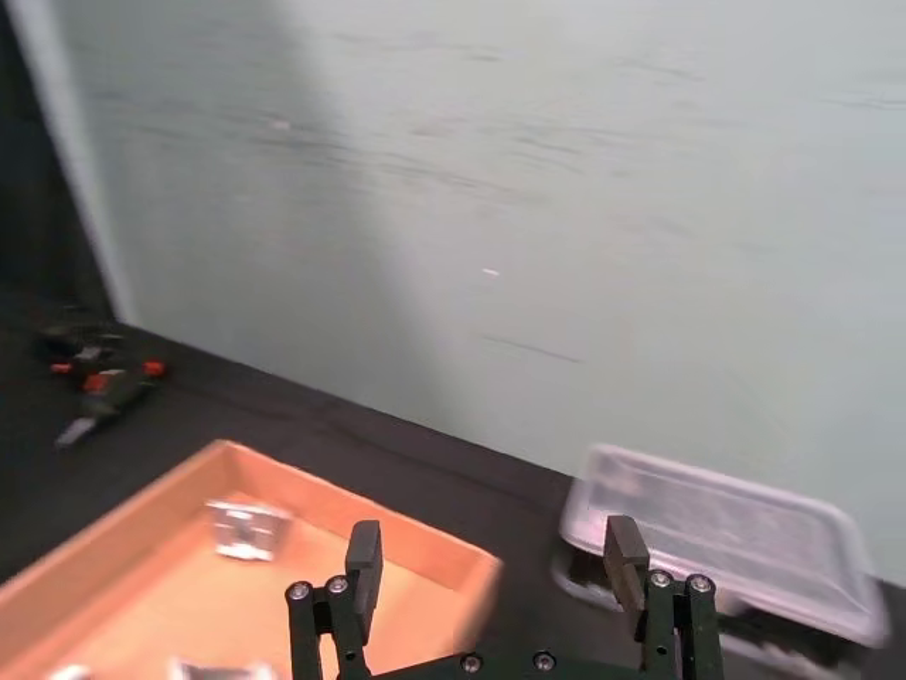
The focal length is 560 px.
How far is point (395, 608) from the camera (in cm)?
32.0
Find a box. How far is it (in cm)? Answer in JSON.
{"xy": [136, 594], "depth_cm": 31.6}
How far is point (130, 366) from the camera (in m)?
0.479
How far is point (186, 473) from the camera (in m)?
0.353
